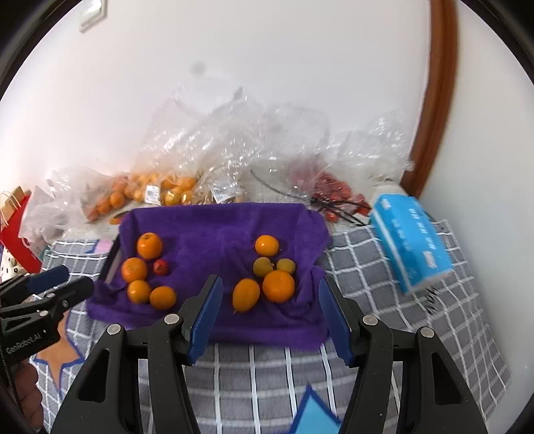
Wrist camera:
Is it wrong to say the small red fruit at pixel (160,267) isn't to the left of the blue tissue pack at pixel (420,259)?
Options: no | yes
yes
Someone behind the camera has a finger on the tangerine at pixel (279,283). Should I tell them to slide it right or left to reach the blue tissue pack at pixel (420,259)?
Options: right | left
right
If the image centre were the origin and the x-axis pointed left, would the small red fruit at pixel (160,267)'s x value be positive or negative?
Options: positive | negative
positive
